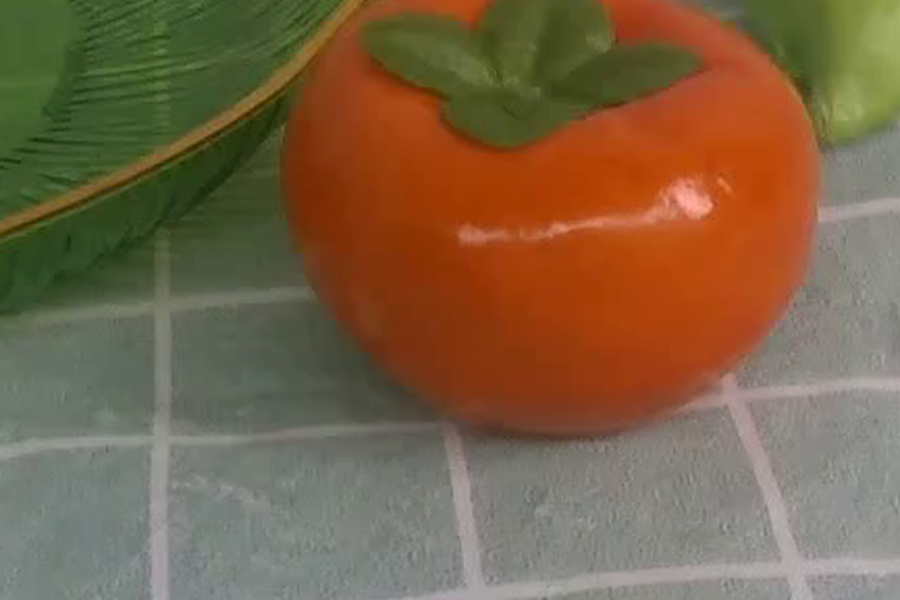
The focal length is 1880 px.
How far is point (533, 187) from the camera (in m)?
0.275
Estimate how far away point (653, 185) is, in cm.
27.5
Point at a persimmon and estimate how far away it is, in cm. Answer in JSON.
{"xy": [551, 206], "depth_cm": 27.3}
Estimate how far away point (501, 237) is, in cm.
27.4
